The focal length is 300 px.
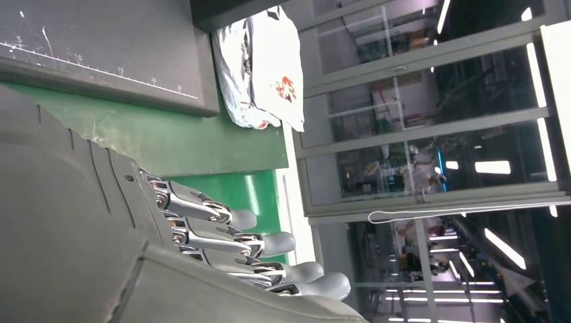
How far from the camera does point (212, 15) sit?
471 millimetres

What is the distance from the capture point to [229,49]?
0.539 m

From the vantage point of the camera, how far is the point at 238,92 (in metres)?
0.566

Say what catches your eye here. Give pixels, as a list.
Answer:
- white parcel [266,64]
